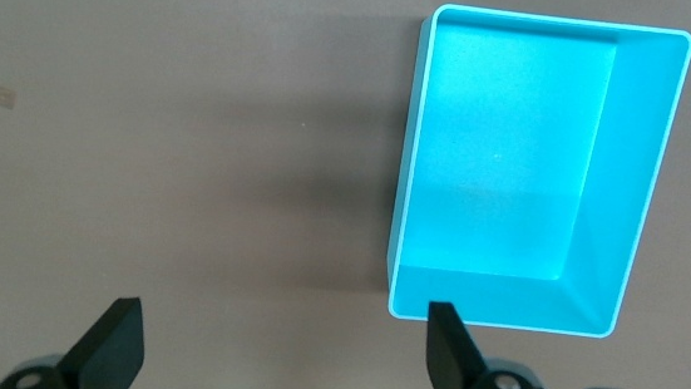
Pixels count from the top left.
Question: what sideways move puts the gripper in line with the turquoise bin at <413, 148>?
Answer: right 10.3 cm

Question: how far ahead along the gripper direction is the turquoise bin at <413, 148>
Answer: 31.2 cm

